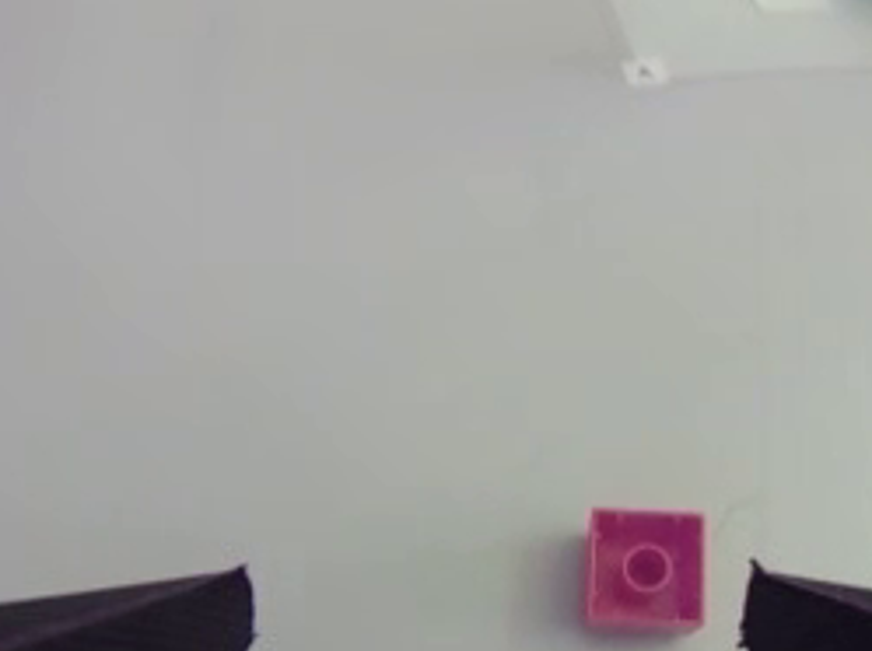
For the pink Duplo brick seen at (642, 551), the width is 3.2 cm.
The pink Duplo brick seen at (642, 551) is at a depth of 21.2 cm.
